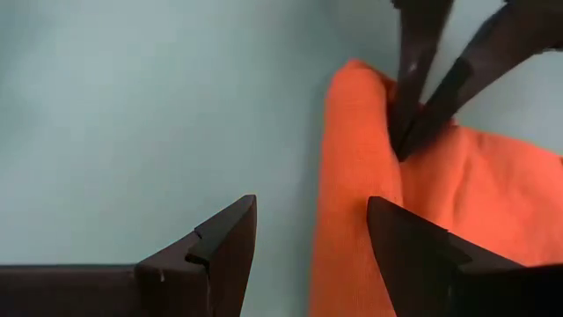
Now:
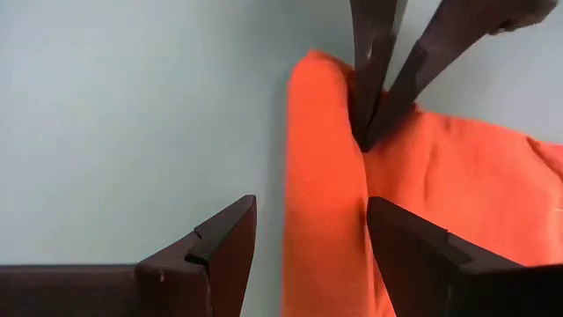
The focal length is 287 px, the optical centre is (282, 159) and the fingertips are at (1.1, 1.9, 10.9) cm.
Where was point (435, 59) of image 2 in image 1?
[480, 75]
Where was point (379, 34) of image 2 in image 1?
[427, 48]
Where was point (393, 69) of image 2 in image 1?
[432, 82]
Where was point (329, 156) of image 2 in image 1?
[366, 164]
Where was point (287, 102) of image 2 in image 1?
[325, 110]
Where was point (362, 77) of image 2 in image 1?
[404, 89]
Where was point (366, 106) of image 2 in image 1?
[405, 115]
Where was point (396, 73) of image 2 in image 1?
[434, 87]
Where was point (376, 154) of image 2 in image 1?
[411, 165]
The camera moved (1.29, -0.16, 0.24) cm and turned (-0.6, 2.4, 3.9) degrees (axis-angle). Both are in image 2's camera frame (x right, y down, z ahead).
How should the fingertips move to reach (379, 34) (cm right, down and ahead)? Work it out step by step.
Match in image 1: (427, 48)
Lens distortion: small
With the camera's turn undone = (427, 48) rotated by (0.6, -2.4, -3.9) degrees = (405, 38)
Disparity in x = 405 - 379 = 26 px
Pixels from centre = 405 - 282 = 123 px
Depth = (focal length * move right - pixels from centre * move ahead) / disparity = (287 * 1.29 - 123 * 0.24) / 26 = (370.23 - 29.52) / 26 = 340.71 / 26 = 13.1 cm
Right of the camera = (x - centre x) * depth / focal length = (379 - 282) * 13.1 / 287 = 4.4 cm
Down from the camera = (y - centre y) * depth / focal length = (34 - 159) * 13.1 / 287 = -5.7 cm
Offset = (right, down, depth) - fingertips = (4.4, -5.7, 13.1) - (1.1, 1.9, 10.9) = (3.3, -7.6, 2.2) cm
Between the fingers? no
